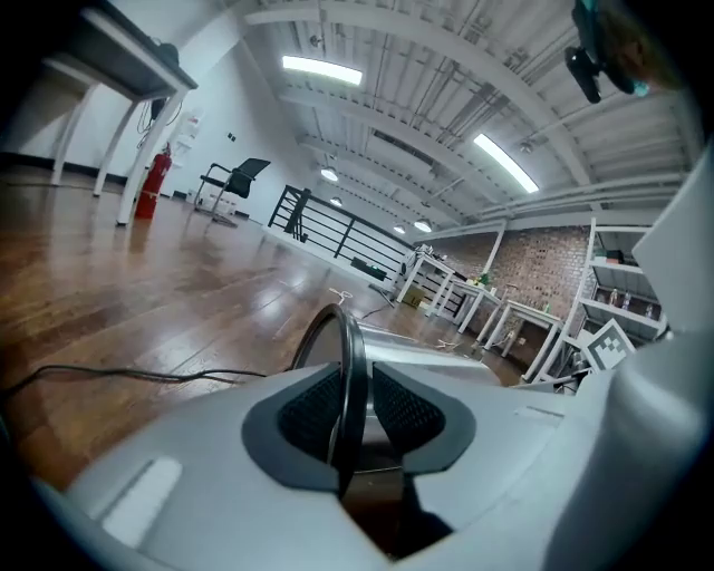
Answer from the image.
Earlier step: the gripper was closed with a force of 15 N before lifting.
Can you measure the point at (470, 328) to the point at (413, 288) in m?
About 1.68 meters.
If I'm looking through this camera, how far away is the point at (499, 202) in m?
I'd estimate 2.72 meters.
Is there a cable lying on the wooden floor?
Yes, a dark cable lies across the wooden floor.
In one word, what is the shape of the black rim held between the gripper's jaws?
Round
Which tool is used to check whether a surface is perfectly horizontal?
A spirit level
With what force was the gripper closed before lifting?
15 N
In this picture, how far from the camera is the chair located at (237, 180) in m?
1.61 meters or so.
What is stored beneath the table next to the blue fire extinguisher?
The fire extinguisher is red, not blue.
